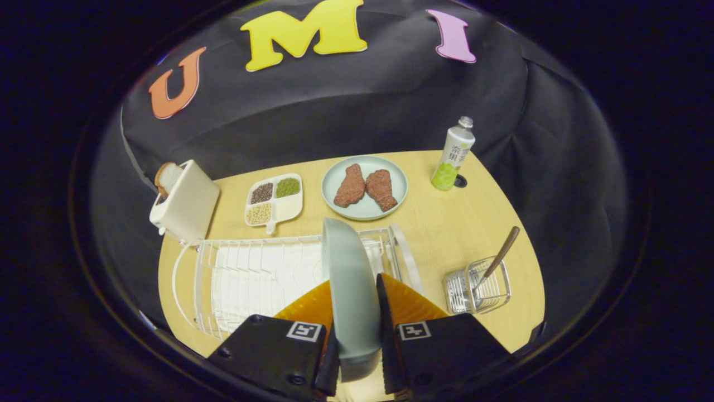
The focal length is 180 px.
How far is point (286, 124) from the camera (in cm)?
49.3
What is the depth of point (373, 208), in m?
0.414
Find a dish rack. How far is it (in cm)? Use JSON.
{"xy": [254, 275], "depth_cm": 29.7}
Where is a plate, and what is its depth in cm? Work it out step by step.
Pixel: (363, 211)
Opposite edges: (321, 187), (408, 187)
Span in the image = 408 - 321 = 87 px
Actual span ≈ 21.6 cm
Depth = focal length * actual span / span in the image = 180 * 21.6 / 87 = 44.7 cm
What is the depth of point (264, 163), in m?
0.598
